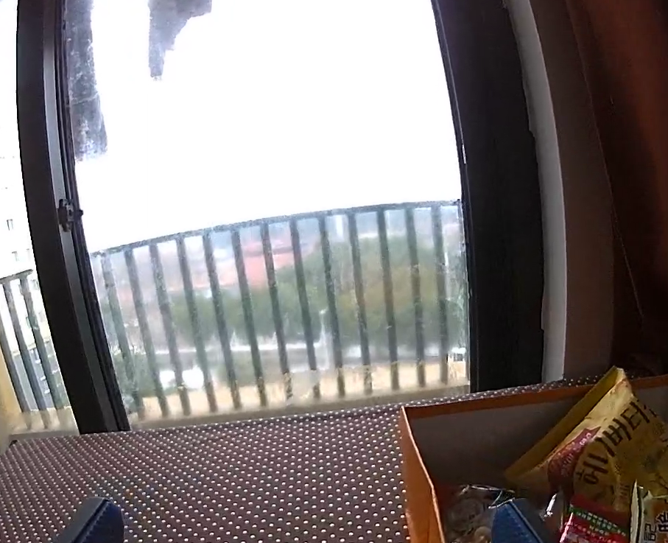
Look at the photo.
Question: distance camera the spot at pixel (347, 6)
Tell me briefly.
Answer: Depth: 28.7 inches.

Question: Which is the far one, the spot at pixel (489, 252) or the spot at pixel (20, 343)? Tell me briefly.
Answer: Farther: the spot at pixel (20, 343)

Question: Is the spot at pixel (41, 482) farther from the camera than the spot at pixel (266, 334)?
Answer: No.

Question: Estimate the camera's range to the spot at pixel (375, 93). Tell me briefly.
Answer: 30.1 inches.

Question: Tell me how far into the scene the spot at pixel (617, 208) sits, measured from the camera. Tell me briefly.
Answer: Estimated at 22.8 inches.

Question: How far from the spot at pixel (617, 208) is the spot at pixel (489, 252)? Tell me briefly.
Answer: Roughly 9.7 inches.

